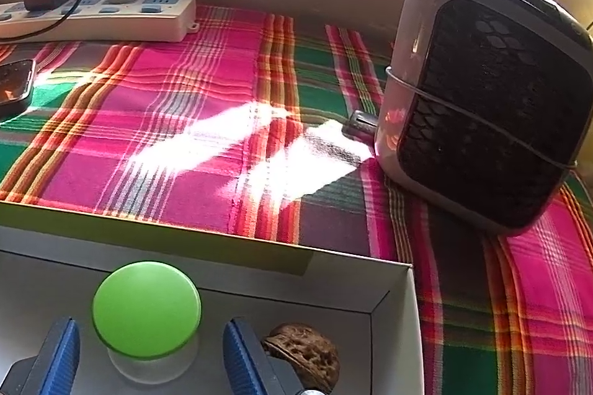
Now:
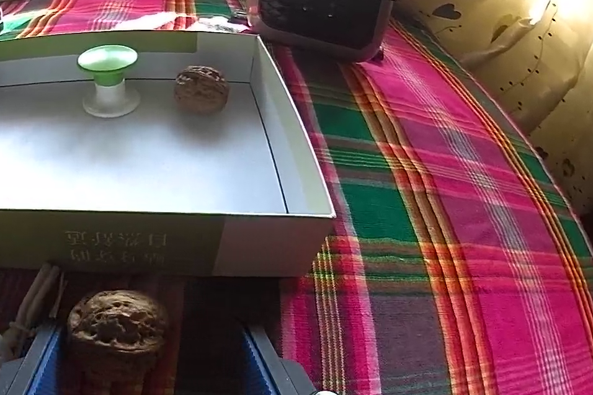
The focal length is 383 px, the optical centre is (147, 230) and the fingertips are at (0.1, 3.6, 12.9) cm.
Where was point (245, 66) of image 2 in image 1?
[373, 297]
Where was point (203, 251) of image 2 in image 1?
out of view
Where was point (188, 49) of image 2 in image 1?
[291, 270]
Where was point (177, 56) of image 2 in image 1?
[270, 275]
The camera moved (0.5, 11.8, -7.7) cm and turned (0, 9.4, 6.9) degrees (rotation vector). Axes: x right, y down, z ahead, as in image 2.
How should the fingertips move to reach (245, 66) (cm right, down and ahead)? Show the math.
Match in image 1: (373, 297)
Lens distortion: too large to triangulate
Depth by eye ≈ 21.5 cm
Right of the camera ≈ 6.0 cm
Down from the camera ≈ -10.1 cm
Offset = (right, down, depth) - fingertips = (6.0, -10.1, 21.5) - (0.1, 3.6, 12.9) = (5.9, -13.7, 8.6) cm
If I closed now, would that point be between the fingertips? no
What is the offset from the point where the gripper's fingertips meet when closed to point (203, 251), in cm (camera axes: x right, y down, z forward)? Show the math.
Match in image 1: out of view, so can't triangulate
Depth by eye ≈ 12.7 cm
Right of the camera = (x - centre x) × depth / focal length = (203 - 147) × 12.7 / 383 = 1.9 cm
Down from the camera = (y - centre y) × depth / focal length = (251 - 230) × 12.7 / 383 = 0.7 cm
Offset = (right, down, depth) - fingertips = (1.9, 0.7, 12.7) - (0.1, 3.6, 12.9) = (1.8, -2.9, -0.2) cm
If I closed now, would that point be between the fingertips? no
